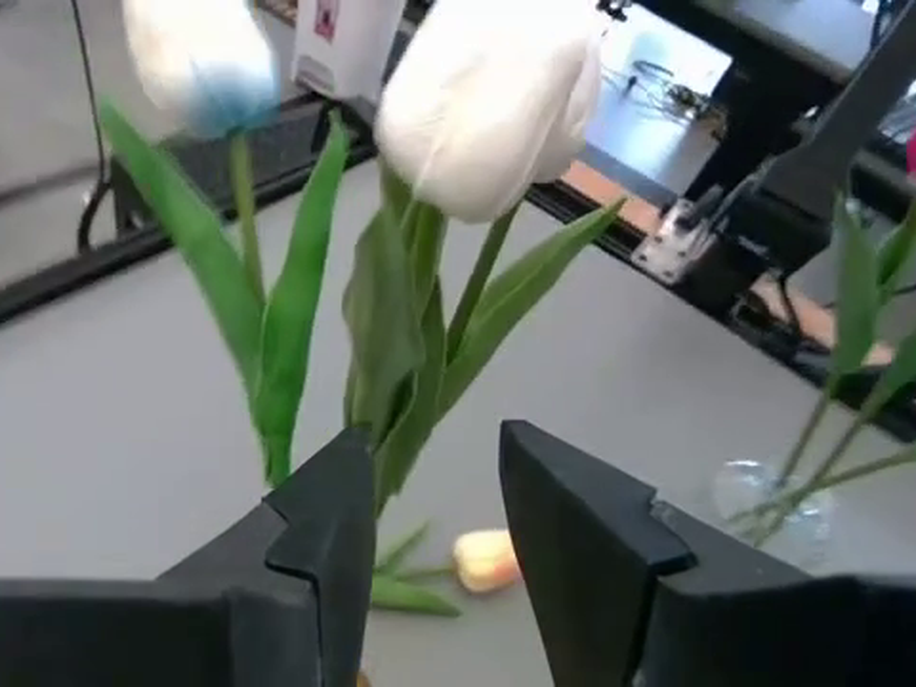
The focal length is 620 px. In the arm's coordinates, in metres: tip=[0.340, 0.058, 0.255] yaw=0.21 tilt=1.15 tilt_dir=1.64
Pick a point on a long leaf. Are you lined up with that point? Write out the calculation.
Long leaf: pixel (514, 292)
Where the gripper would land if it went straight down: below the picture
Gap right in the picture ≈ 0.026 m
Gap up in the picture ≈ 0.056 m
Picture right, in the arm's axes = (cos(yaw), sin(yaw)) = (cos(0.21), sin(0.21)) = (0.978, 0.208)
Picture up, in the arm's axes = (-sin(yaw), cos(yaw)) = (-0.208, 0.978)
Move = gap right * picture right + gap up * picture up = 0.026 * (0.978, 0.208) + 0.056 * (-0.208, 0.978) = (0.014, 0.060) m
New position = tip + move = (0.340, 0.058) + (0.014, 0.060) = (0.354, 0.118) m
Length of the move = sqrt(0.014^2 + 0.060^2) = 0.062 m
Lined up (within 0.02 m)? 0.062 >= 0.02, so no
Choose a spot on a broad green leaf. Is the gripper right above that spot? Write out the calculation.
Broad green leaf: pixel (191, 226)
Where the gripper would land if it went straight down: below the picture
Gap right in the picture ≈ -0.058 m
Gap up in the picture ≈ 0.080 m
Picture right, in the arm's axes = (cos(yaw), sin(yaw)) = (cos(0.21), sin(0.21)) = (0.978, 0.208)
Picture up, in the arm's axes = (-sin(yaw), cos(yaw)) = (-0.208, 0.978)
Move = gap right * picture right + gap up * picture up = -0.058 * (0.978, 0.208) + 0.080 * (-0.208, 0.978) = (-0.073, 0.066) m
New position = tip + move = (0.340, 0.058) + (-0.073, 0.066) = (0.267, 0.124) m
Length of the move = sqrt((-0.073)^2 + 0.066^2) = 0.098 m
Lined up (within 0.02 m)? 0.098 >= 0.02, so no
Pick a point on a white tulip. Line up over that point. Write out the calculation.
White tulip: pixel (201, 46)
Where the gripper would land if it went straight down: below the picture
Gap right in the picture ≈ -0.062 m
Gap up in the picture ≈ 0.095 m
Picture right, in the arm's axes = (cos(yaw), sin(yaw)) = (cos(0.21), sin(0.21)) = (0.978, 0.208)
Picture up, in the arm's axes = (-sin(yaw), cos(yaw)) = (-0.208, 0.978)
Move = gap right * picture right + gap up * picture up = -0.062 * (0.978, 0.208) + 0.095 * (-0.208, 0.978) = (-0.080, 0.080) m
New position = tip + move = (0.340, 0.058) + (-0.080, 0.080) = (0.260, 0.138) m
Length of the move = sqrt((-0.080)^2 + 0.080^2) = 0.113 m
Lined up before the move (within 0.02 m)? 0.113 >= 0.02, so no
